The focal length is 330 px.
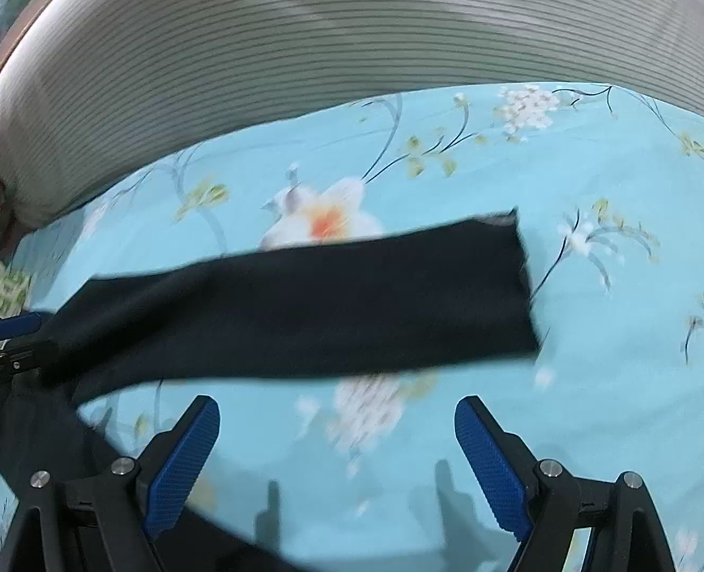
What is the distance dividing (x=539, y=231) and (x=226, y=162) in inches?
13.19

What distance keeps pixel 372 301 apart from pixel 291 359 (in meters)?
0.068

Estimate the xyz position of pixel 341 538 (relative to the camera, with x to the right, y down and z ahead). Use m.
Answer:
(-0.004, 0.142, 0.145)

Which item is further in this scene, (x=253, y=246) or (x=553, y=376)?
(x=253, y=246)

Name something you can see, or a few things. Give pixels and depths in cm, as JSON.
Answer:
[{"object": "floral bedsheet", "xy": [606, 385], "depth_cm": 15.3}]

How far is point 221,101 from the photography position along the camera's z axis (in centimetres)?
35.0

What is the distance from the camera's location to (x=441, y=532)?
13.5cm

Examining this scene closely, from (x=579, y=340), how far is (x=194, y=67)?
1.572ft

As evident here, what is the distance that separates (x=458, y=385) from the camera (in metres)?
0.187

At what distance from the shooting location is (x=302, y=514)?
0.159m

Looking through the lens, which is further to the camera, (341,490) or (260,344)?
(260,344)

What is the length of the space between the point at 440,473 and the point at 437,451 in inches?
0.52

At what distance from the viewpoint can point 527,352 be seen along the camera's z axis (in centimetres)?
18.3

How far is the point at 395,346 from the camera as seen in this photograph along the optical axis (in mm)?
205

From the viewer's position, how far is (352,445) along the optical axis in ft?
0.593

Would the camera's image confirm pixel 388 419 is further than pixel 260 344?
No

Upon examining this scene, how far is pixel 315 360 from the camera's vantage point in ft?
0.700

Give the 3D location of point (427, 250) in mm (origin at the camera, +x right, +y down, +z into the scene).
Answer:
(53, -25, 227)
